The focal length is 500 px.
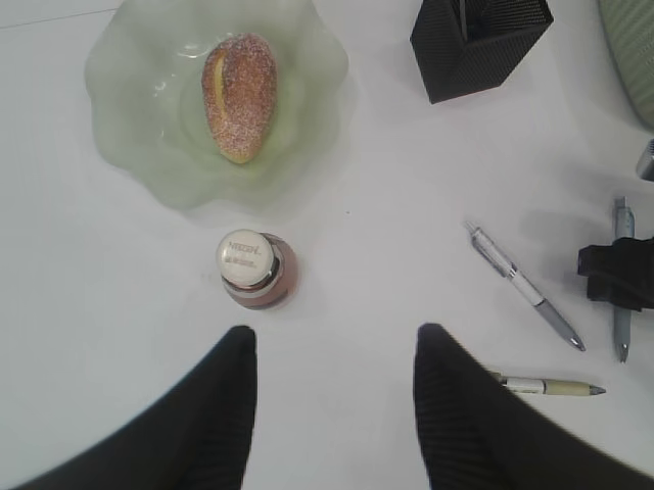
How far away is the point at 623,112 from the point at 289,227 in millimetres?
338

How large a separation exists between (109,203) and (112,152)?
65 millimetres

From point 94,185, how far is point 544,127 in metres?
0.42

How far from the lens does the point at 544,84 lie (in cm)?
49.1

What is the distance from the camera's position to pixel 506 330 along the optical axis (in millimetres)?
448

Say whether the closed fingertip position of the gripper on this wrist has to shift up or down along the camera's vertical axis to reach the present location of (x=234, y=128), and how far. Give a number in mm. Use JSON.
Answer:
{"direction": "up", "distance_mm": 116}

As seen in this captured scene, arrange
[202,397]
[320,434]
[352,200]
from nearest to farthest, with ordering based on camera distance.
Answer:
1. [202,397]
2. [320,434]
3. [352,200]

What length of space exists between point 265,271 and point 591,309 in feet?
1.05

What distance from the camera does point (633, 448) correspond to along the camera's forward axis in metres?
0.43

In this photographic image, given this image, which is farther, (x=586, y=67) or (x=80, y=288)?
(x=586, y=67)

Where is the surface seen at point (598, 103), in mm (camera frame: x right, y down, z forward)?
(260, -120, 488)

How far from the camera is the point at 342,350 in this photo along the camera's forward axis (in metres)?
0.44

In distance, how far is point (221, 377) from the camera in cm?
9.2

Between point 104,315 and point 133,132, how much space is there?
0.532 ft

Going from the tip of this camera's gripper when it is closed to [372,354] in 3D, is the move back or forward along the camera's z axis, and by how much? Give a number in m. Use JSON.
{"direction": "forward", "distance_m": 0.321}

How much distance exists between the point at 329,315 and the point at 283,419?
0.311 ft

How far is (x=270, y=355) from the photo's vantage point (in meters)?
0.44

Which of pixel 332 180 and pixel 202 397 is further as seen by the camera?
pixel 332 180

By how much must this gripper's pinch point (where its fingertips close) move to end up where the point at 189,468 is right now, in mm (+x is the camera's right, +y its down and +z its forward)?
(-21, 0, -53)

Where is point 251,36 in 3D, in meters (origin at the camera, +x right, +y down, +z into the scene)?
(-0.065, -0.166, 0.436)

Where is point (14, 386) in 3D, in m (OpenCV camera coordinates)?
(-0.267, 0.134, 0.432)

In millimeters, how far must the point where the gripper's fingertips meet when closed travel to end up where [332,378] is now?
332

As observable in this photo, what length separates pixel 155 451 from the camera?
0.228ft

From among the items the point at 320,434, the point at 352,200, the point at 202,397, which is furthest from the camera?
the point at 352,200

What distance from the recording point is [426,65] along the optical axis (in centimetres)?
46.8

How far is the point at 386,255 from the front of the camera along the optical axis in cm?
45.8

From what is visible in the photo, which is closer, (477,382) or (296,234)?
(477,382)
